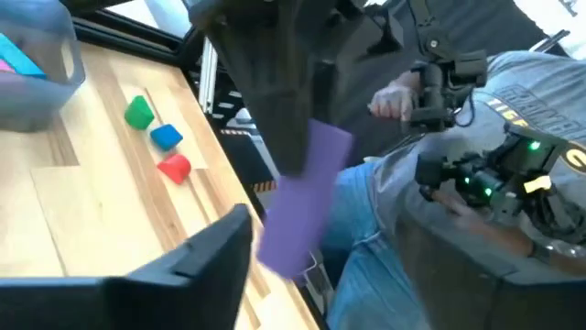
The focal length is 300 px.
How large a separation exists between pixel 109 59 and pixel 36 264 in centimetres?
32.3

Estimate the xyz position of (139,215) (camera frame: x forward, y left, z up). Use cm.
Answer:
(33.9, 18.0, -5.5)

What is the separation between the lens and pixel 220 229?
0.270 ft

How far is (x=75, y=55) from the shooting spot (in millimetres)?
304

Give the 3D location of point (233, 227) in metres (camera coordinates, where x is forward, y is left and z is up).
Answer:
(0.084, 0.018, -0.017)

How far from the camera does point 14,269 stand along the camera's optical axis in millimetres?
235

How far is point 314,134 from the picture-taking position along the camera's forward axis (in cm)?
12.9

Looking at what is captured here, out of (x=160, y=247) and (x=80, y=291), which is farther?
(x=160, y=247)

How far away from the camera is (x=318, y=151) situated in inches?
5.06

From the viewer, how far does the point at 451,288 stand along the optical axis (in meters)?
0.072

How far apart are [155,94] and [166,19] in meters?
0.215

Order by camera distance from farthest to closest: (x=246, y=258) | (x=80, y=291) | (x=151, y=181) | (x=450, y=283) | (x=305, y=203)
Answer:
(x=151, y=181)
(x=305, y=203)
(x=246, y=258)
(x=450, y=283)
(x=80, y=291)

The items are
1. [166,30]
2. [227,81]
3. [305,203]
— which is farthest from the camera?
[227,81]

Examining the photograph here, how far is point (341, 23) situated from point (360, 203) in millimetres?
733

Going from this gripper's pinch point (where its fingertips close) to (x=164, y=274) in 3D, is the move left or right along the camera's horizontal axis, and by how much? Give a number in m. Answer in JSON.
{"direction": "left", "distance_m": 0.036}

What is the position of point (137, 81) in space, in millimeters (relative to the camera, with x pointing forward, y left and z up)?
(465, 250, 137)

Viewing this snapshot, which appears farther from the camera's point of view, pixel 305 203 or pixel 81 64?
pixel 81 64

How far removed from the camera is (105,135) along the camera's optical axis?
1.201ft

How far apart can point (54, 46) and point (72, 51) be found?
0.062m

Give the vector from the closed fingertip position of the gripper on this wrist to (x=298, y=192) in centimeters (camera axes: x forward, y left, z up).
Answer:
(2.4, 0.9, 0.8)

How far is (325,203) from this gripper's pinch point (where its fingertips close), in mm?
21

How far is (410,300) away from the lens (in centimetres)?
78.5

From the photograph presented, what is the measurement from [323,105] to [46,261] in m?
0.275

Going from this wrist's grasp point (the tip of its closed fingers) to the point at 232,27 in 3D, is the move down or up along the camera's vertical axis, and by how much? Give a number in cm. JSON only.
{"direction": "up", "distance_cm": 8.0}

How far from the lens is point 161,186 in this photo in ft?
1.261

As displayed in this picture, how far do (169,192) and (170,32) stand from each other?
34.8cm

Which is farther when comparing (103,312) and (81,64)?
(81,64)
